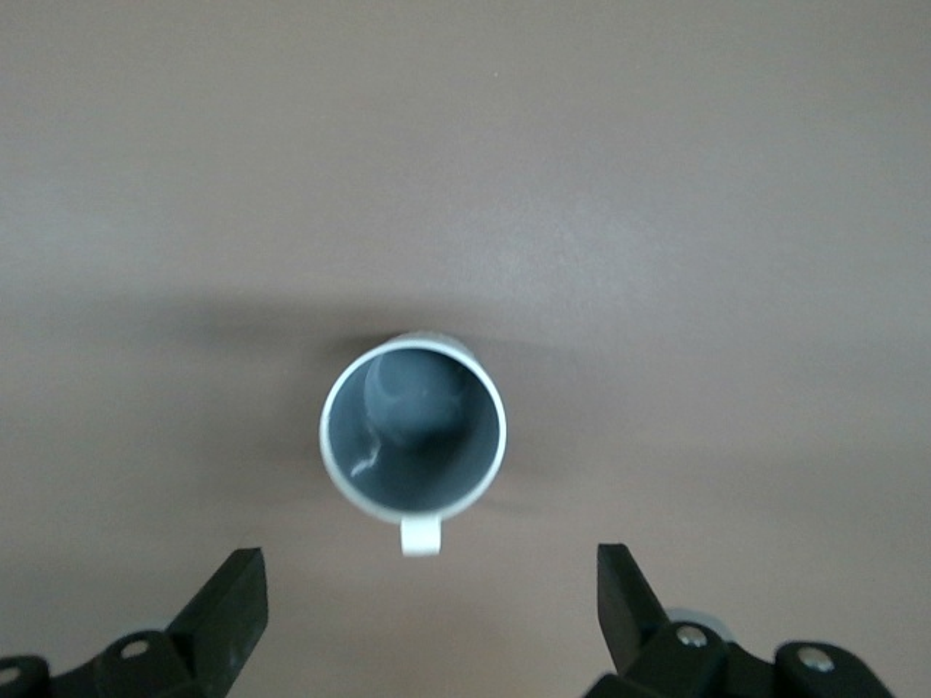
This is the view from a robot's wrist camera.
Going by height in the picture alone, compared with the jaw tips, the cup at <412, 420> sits higher.
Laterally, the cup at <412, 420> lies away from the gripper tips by 23 mm to the left.
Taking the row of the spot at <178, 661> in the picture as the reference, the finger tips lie above it.
